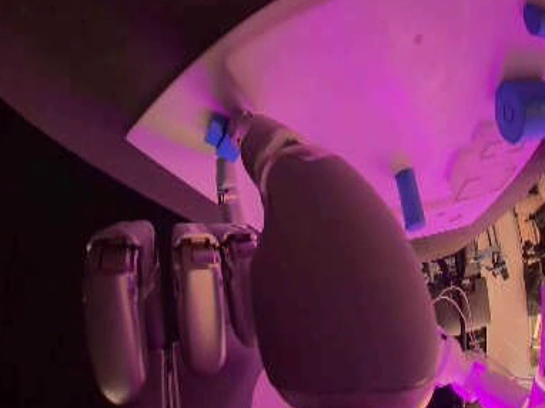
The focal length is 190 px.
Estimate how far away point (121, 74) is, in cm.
8.7
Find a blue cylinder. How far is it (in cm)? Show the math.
Location: (414, 218)
Edges: (404, 169), (416, 230)
Span in pixels = √((416 - 404)² + (230 - 169)²) = 62 px
Physical span ≈ 3.9 cm
Distance = focal length · physical span / span in pixels = 190 · 3.9 / 62 = 12.0 cm
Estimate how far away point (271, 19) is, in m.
0.06
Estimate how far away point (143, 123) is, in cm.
11.4
